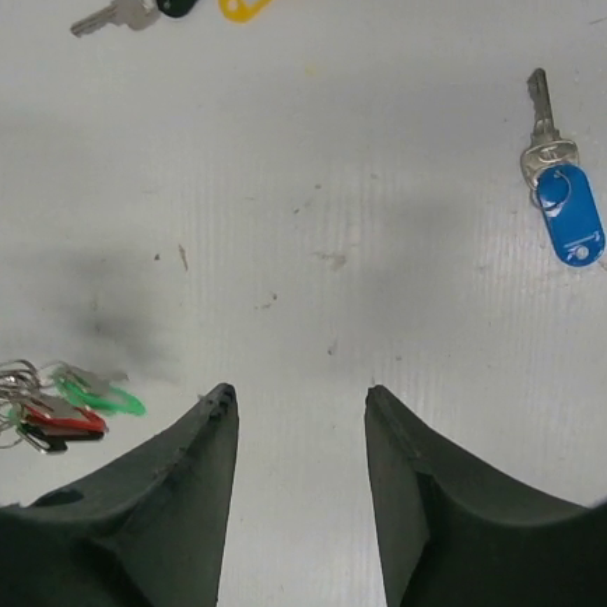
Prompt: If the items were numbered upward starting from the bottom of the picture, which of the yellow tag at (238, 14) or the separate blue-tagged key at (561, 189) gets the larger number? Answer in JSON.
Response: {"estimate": "the yellow tag"}

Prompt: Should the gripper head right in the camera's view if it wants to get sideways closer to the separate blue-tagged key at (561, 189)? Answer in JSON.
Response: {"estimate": "yes"}

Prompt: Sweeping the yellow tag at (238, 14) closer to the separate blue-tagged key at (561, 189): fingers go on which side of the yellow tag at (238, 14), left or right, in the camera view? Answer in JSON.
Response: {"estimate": "left"}

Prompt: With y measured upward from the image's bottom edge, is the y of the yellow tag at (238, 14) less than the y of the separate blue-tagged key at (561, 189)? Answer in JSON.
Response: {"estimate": "no"}

